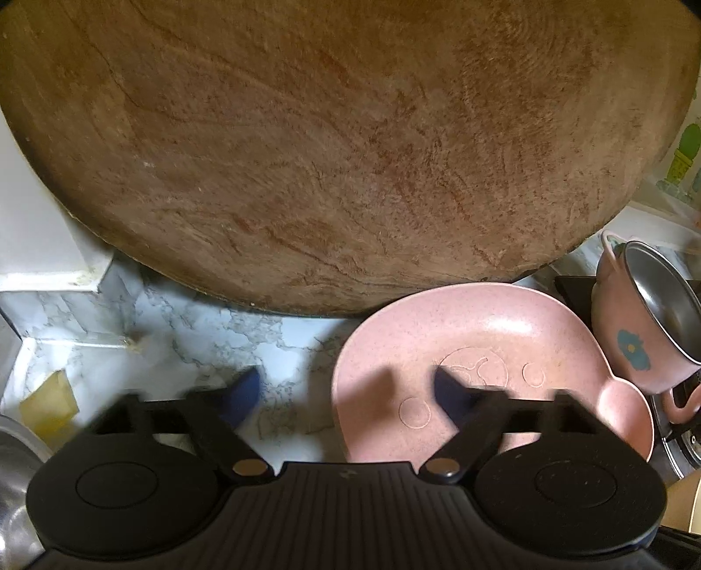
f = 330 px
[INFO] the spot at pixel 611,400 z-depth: 0.168 m.
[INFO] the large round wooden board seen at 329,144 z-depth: 0.117 m.
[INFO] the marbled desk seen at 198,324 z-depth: 0.207 m.
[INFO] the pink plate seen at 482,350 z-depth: 0.206 m.
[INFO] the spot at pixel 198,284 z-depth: 0.163 m.
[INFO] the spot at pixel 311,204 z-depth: 0.139 m.
